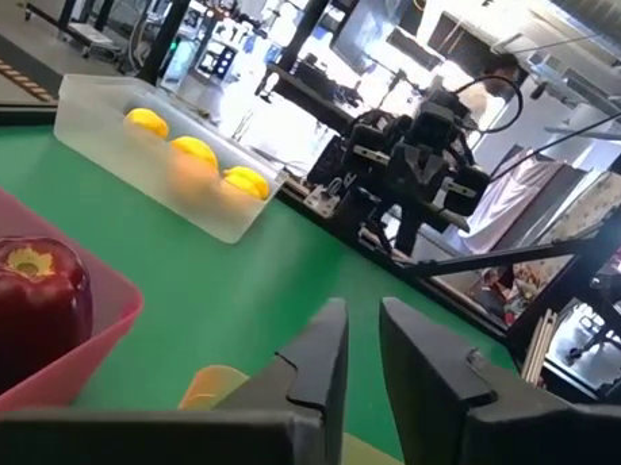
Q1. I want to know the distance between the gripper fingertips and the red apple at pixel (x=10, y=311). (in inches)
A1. About 6.4 inches from the red apple at pixel (x=10, y=311).

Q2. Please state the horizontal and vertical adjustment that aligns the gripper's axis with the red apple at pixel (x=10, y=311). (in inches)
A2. The sideways and vertical offset from the gripper's axis to the red apple at pixel (x=10, y=311) is 5.7 inches to the left and 1.3 inches down.

